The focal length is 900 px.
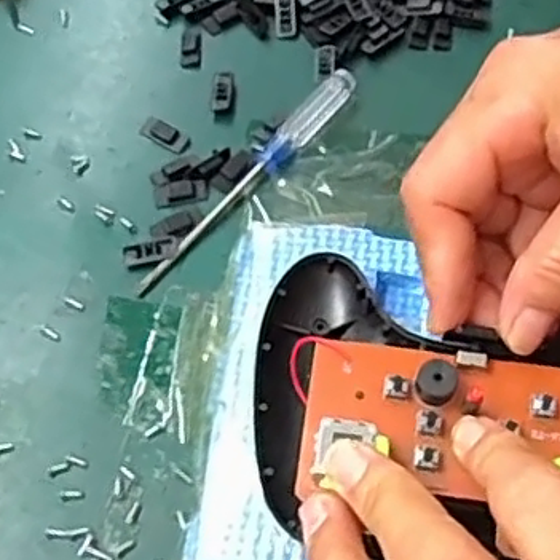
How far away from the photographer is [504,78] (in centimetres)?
23.0

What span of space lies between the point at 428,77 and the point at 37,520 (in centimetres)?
22.5

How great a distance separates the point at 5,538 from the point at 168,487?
0.050 metres

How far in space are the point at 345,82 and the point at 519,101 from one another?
132 mm

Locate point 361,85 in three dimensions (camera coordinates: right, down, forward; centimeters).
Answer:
(3.3, -7.9, 36.2)

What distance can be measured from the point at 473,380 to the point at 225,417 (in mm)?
75

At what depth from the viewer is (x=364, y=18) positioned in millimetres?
372

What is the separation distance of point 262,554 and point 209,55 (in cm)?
20.7

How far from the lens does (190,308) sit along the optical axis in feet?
1.028

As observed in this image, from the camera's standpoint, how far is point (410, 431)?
255 mm

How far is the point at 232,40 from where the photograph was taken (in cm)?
37.5

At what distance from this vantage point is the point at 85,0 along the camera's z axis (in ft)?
1.274

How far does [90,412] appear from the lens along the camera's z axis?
29.5 centimetres

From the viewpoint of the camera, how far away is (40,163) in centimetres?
34.7

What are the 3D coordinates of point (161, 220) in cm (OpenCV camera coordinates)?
(-4.3, -2.2, 32.9)

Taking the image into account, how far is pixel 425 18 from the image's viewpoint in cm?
37.5

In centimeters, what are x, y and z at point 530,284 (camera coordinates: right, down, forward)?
(6.9, 0.1, 24.6)
